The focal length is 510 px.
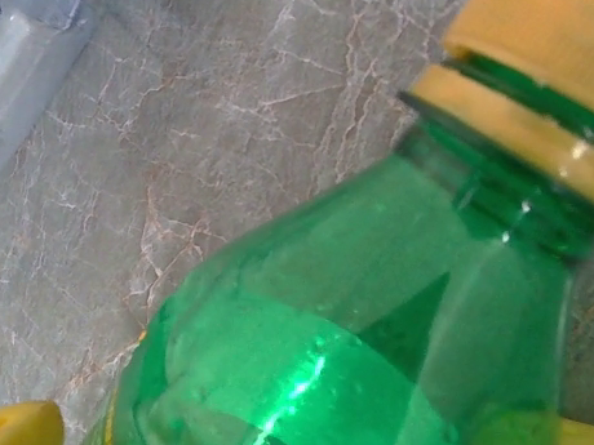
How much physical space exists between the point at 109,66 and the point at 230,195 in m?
0.055

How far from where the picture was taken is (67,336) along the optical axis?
0.493 feet

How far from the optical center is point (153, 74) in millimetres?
130

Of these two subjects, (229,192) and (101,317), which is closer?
(229,192)

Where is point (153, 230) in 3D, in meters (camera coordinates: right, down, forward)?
(-0.038, 0.002, 0.132)

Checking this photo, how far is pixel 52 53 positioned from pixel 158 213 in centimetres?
5.1

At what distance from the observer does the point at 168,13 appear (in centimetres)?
12.7

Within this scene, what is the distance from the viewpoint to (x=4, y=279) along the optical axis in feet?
0.544

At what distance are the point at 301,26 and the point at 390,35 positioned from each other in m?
0.020

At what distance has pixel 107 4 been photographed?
0.451 ft

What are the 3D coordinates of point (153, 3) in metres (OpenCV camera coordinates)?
(-0.037, -0.057, 0.130)

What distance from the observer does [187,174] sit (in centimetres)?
12.6

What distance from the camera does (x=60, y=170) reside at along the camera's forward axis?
0.149 meters

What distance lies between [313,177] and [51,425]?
69 mm

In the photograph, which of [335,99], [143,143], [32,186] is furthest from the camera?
[32,186]

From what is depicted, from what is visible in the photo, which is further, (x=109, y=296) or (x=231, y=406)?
(x=109, y=296)

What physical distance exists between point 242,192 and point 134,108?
42 millimetres

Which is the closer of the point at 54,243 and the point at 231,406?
the point at 231,406

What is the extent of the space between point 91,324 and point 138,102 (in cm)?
6.6

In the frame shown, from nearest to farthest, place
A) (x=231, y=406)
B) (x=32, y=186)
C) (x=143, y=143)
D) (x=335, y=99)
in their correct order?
(x=231, y=406), (x=335, y=99), (x=143, y=143), (x=32, y=186)

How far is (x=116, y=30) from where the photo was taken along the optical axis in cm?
13.6

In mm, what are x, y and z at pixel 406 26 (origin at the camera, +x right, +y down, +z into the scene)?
(21, -38, 99)

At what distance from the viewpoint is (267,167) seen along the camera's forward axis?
114mm
